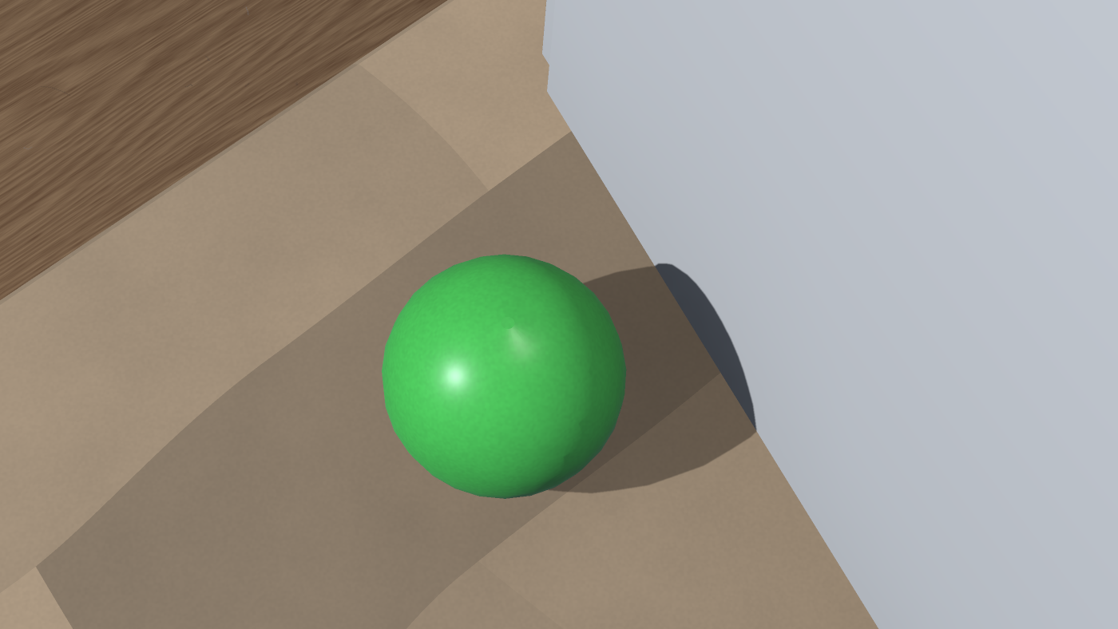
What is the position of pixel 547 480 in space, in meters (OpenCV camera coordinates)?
(-0.002, 0.028, 0.279)

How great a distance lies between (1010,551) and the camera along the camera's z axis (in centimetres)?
23.4

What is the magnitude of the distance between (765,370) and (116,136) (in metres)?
0.848

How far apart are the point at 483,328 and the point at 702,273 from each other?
0.051 meters

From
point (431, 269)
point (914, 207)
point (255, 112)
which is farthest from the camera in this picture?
point (255, 112)

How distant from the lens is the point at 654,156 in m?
0.299

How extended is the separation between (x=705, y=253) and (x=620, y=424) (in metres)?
0.037

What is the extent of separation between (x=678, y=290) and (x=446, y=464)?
2.61 inches

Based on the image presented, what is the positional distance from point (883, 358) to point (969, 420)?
2.1cm

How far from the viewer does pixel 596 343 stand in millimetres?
275

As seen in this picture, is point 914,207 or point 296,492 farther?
point 296,492

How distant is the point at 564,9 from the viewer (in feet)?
1.018

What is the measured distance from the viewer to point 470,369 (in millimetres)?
268

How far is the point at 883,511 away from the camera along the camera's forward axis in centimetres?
27.0

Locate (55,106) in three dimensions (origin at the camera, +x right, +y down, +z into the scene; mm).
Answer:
(-330, -136, 1073)

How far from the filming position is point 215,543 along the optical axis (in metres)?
0.294

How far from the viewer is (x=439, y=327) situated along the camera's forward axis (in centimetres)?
27.2

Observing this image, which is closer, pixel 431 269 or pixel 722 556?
pixel 722 556

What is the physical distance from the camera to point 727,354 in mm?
307

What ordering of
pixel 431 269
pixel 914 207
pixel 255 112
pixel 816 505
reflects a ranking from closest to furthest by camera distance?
pixel 914 207, pixel 816 505, pixel 431 269, pixel 255 112

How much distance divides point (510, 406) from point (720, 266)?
5.0 cm

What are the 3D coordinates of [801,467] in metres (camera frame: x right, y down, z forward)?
(0.044, 0.028, 0.296)

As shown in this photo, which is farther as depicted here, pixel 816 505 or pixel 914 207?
pixel 816 505
